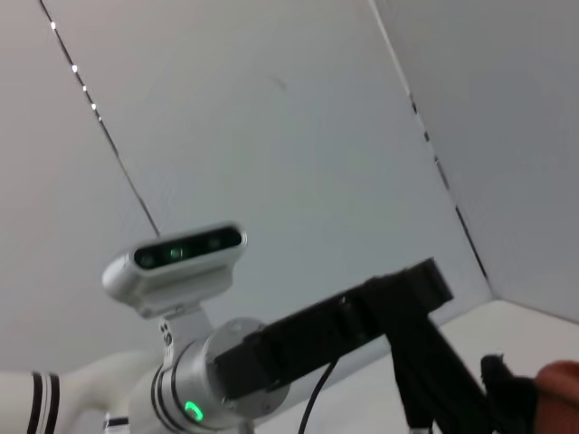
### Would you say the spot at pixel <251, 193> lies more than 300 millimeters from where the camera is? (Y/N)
Y

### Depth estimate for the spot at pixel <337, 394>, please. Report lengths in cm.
75.0 centimeters

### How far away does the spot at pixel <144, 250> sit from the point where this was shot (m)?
0.277 meters

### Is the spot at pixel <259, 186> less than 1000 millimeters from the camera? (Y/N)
Y

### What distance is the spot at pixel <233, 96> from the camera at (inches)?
28.8 inches

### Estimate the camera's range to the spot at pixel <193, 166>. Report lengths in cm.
72.6 centimeters

